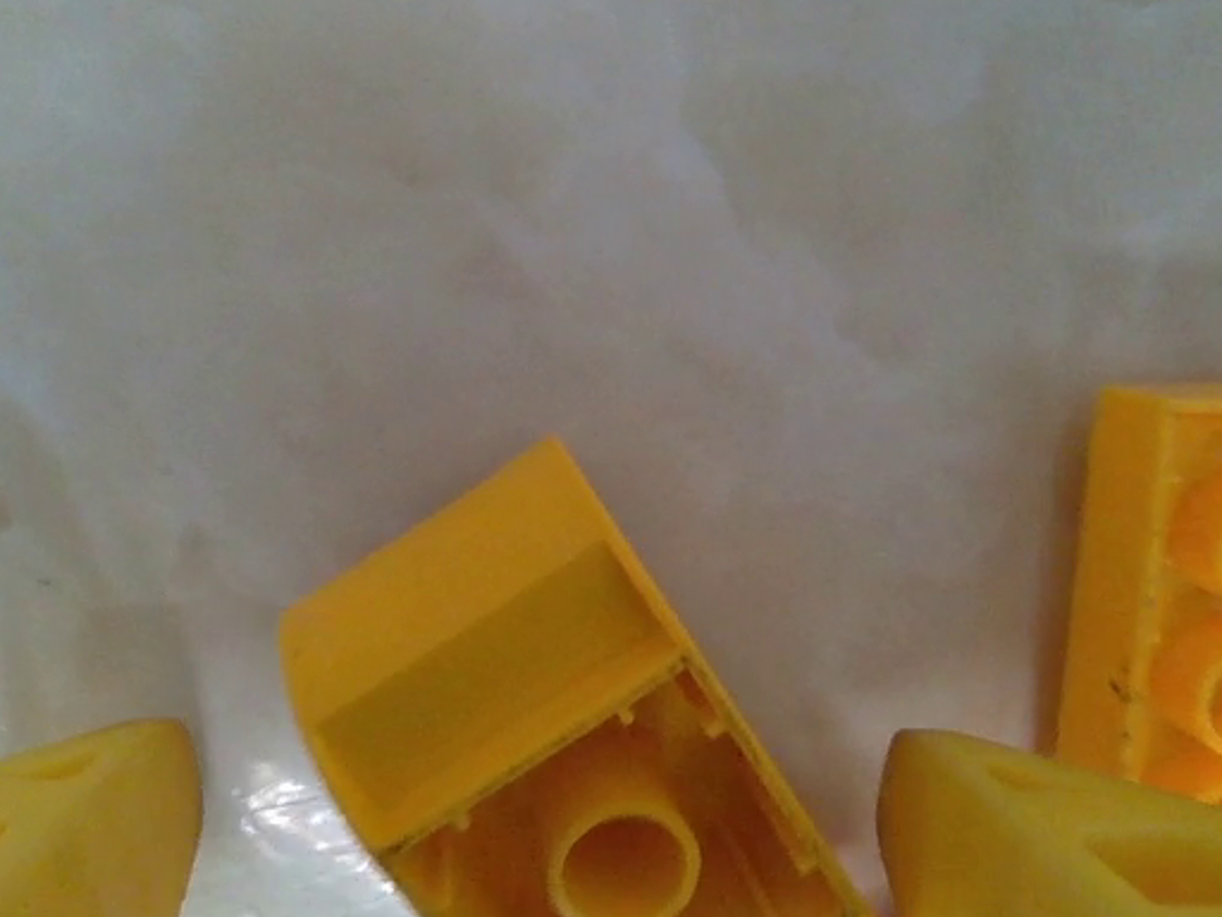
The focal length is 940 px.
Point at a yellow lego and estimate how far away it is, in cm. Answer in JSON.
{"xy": [528, 739], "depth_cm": 7.6}
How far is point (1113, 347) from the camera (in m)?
0.099
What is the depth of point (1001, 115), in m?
0.092
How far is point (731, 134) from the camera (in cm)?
9.0
